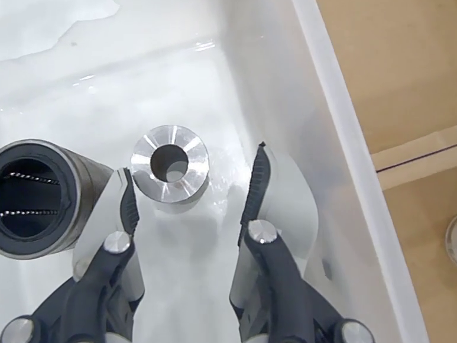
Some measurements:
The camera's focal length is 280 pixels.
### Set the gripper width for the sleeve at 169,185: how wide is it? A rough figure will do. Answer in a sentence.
I'd estimate 4cm.

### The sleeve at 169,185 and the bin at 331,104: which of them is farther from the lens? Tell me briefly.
Farther: the sleeve

